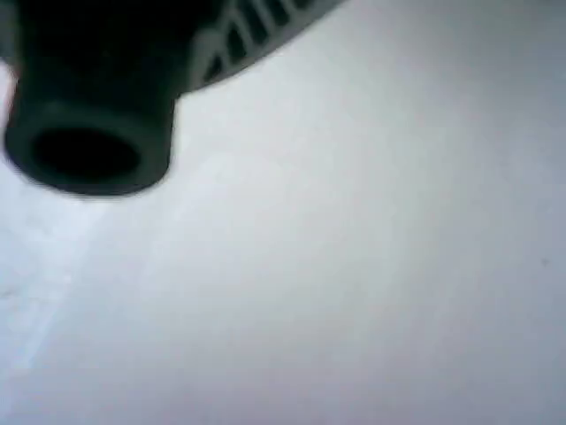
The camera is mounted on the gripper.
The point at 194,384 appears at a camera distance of 23.2 centimetres.
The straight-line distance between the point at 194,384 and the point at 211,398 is 1.4 centimetres.
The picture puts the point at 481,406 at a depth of 25.3 centimetres.
